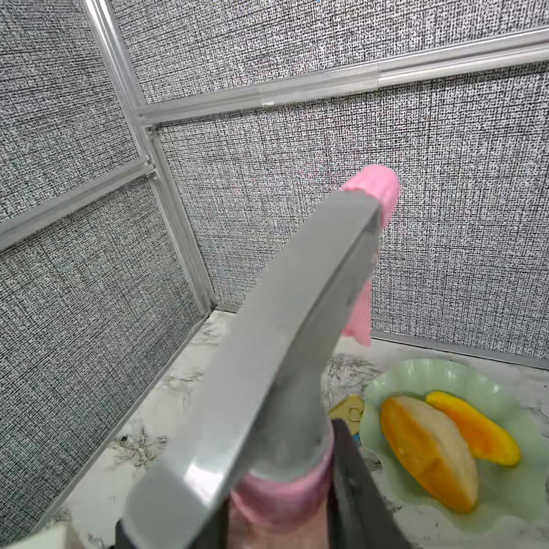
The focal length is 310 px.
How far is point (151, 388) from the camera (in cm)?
66.9
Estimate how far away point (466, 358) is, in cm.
57.8
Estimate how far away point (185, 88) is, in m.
0.579
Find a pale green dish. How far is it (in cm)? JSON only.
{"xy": [511, 487], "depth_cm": 38.7}
